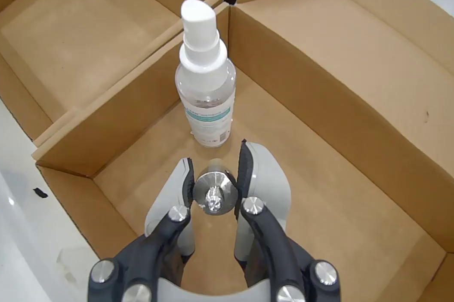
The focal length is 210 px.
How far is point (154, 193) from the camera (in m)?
0.207
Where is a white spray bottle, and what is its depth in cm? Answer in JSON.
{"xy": [206, 73], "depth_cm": 11.2}
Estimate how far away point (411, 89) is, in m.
0.184
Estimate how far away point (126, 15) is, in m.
0.265
